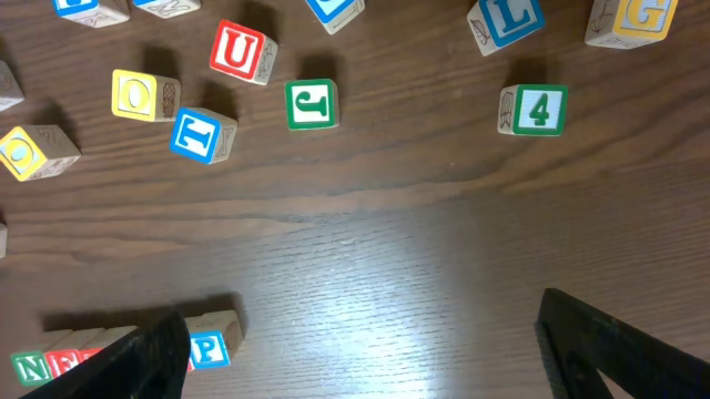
- Ranking the objects by how close they appear to the image's bottom edge, closest first, does the yellow cube @ (146, 93) rank above the light-wood cube @ (629, 22)?
- yes
- If the image were flipped so that up becomes down, which side of the green-lettered cube @ (312, 94) would the light-wood cube @ (629, 22) be on, right or left?
- right
- If you numbered the yellow cube @ (146, 93) and the green-lettered cube @ (312, 94) from right to left, which would get number 1: the green-lettered cube @ (312, 94) or the yellow cube @ (146, 93)?
- the green-lettered cube
- For a person standing where the camera is and facing the same way, which hand, left or right, is farther from the light-wood cube @ (629, 22)?
- left
